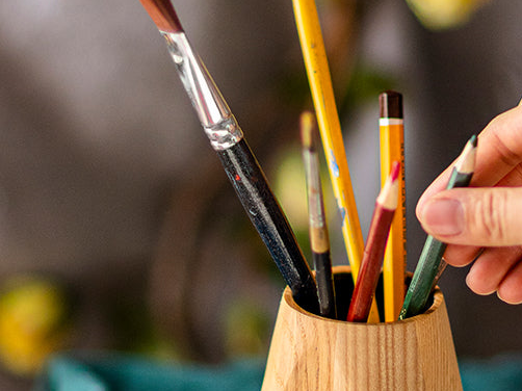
Input: How far does the camera sit from the green colored pencil at pixel (435, 244)? No need to be exact.
Output: approximately 0.43 m
Input: Could you figure out which of the red colored pencil at pixel (375, 249) and the surface at (128, 388) is farther away?
Output: the surface at (128, 388)
Input: At what distance from the camera does the surface at (66, 133) appear? No need to be exact.
Output: approximately 0.80 m
Input: How far does the surface at (122, 94) lie from the point of view of this shot? No need to be exact.
Output: approximately 0.80 m
Input: Estimate the distance that separates the green colored pencil at pixel (435, 244) and the red colored pencil at pixel (375, 249). No need to be exact.
Output: approximately 0.02 m
Input: The surface at (37, 216) to the surface at (128, 388), how far? No need to be exact.
Output: approximately 0.19 m
Input: Please report the distance between the lens and the surface at (37, 216). No need to be exact.
Output: approximately 0.81 m
